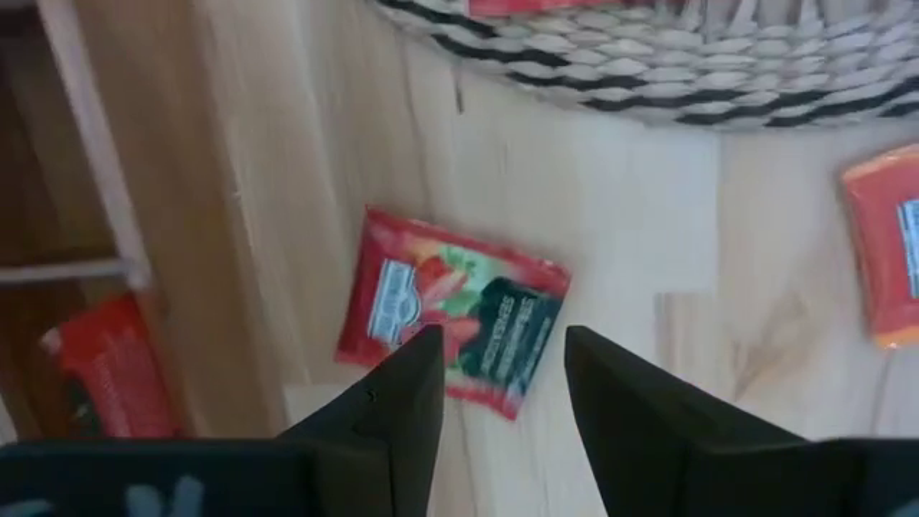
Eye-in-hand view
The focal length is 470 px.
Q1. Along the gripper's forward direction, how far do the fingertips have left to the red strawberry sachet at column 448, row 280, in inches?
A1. approx. 2.3 inches

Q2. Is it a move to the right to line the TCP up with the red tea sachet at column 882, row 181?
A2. yes

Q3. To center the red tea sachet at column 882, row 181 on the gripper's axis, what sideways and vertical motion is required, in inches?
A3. right: 4.5 inches and up: 1.2 inches

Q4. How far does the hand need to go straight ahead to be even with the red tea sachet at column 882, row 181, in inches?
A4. approx. 1.7 inches

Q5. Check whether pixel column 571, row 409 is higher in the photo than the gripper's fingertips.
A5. no

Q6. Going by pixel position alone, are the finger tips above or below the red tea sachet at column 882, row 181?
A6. below

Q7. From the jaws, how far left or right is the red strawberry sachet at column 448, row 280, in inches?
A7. left: 0.6 inches

